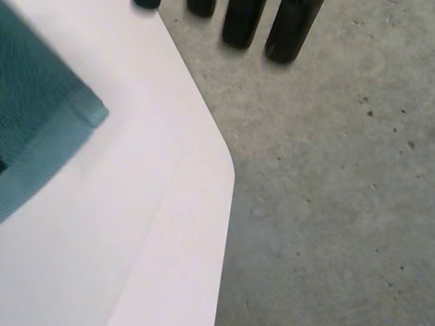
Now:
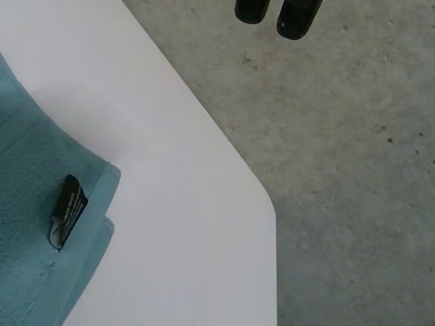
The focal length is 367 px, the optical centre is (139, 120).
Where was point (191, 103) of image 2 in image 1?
[163, 39]
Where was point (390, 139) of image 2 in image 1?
[370, 112]
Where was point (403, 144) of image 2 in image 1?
[382, 119]
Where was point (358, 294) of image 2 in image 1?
[301, 266]
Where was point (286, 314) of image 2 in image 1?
[226, 277]
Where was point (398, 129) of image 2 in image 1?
[381, 102]
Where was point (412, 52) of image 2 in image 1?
[418, 17]
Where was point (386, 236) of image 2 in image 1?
[342, 212]
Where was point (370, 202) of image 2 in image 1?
[334, 177]
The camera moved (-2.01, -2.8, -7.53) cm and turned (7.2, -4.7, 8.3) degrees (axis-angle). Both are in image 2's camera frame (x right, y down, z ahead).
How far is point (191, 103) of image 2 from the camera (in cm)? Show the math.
In image 1: (163, 39)
Lens distortion: small
Corrected for the turn = (163, 39) rotated by (-7.2, 4.7, -8.3) degrees = (184, 81)
Parallax in y = 81 - 103 = -22 px
Pixels from centre = 81 - 120 = -39 px
Depth = (focal length * move down - pixels from centre * move ahead) / parallax = (367 * (-2.8) - (-39) * (-7.53)) / (-22) = (-1027.6 - 293.67) / (-22) = -1321.27 / (-22) = 60.1 cm
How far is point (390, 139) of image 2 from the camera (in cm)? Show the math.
In image 1: (370, 112)
Lens distortion: small
Corrected for the turn = (370, 112) rotated by (-7.2, 4.7, -8.3) degrees = (414, 121)
Parallax in x = 414 - 390 = 24 px
Pixels from centre = 414 - 139 = 275 px
Depth = (focal length * move right - pixels from centre * move ahead) / parallax = (367 * (-2.01) - 275 * (-7.53)) / 24 = (-737.67 - (-2070.75)) / 24 = 1333.08 / 24 = 55.5 cm
